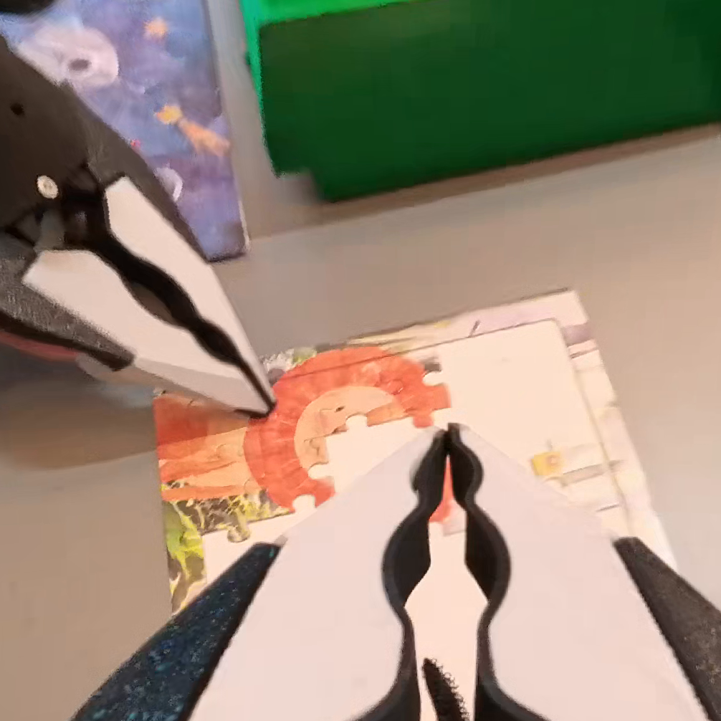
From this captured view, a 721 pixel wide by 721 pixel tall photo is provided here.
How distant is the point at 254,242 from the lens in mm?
347

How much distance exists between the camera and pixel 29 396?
0.317 metres

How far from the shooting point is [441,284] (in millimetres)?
315

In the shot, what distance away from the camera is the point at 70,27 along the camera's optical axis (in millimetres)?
453

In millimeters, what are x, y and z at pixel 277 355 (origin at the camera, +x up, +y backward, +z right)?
(-3, -307, -38)

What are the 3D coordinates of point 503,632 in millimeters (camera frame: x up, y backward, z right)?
(-37, -70, 19)

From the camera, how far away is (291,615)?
7.8 cm

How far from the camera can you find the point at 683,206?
31.7 cm

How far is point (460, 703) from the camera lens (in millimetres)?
205

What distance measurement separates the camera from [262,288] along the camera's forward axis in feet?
1.085

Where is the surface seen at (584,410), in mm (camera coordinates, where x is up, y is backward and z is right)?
(-26, -264, 108)

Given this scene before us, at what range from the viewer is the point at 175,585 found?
25.2 cm
